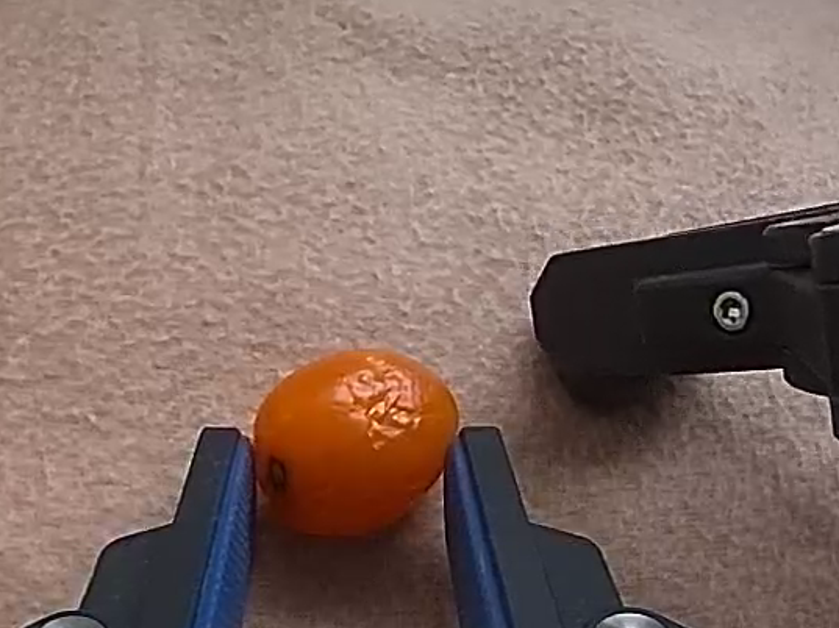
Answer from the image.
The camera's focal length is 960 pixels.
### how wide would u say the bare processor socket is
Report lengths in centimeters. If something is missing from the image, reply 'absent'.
absent

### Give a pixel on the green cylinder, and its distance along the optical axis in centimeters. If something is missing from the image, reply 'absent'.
absent

### Check whether the camera can see a small orange kumquat. Answer yes or no.
yes

